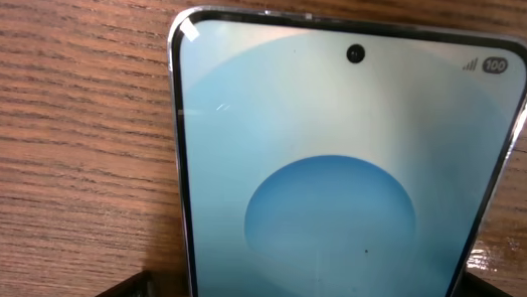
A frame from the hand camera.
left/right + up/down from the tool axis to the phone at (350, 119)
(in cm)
right: 1.0 and up: 5.3
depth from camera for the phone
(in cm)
6.7
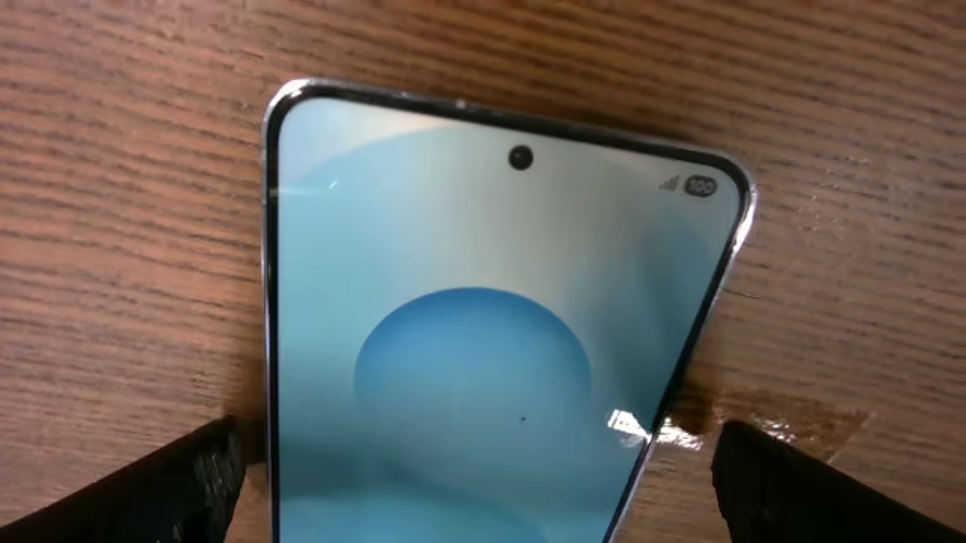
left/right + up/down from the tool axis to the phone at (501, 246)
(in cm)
right: 0.4 and up: 4.3
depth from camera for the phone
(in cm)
7.6
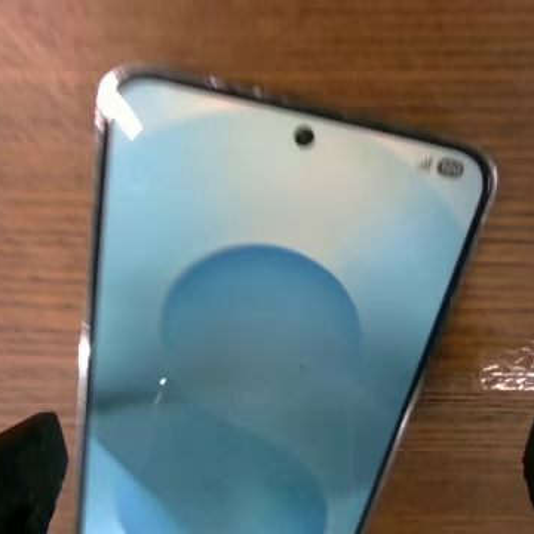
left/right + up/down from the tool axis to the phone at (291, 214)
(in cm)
left: 0.1 and up: 4.1
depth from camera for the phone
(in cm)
9.2
